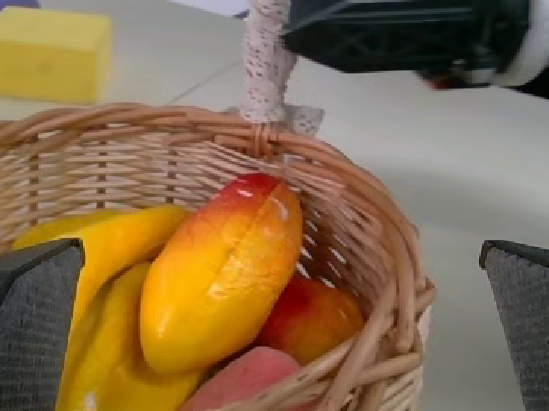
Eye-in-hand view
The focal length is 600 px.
> How far off is the mango at (x=220, y=272) from whoever took this picture in inches? Roughly is fine.
The camera is 8 inches from the mango at (x=220, y=272).
> Measure the width of the mango at (x=220, y=272) from the image. (Unit: inches) Roughly is fine.
Close to 2 inches.
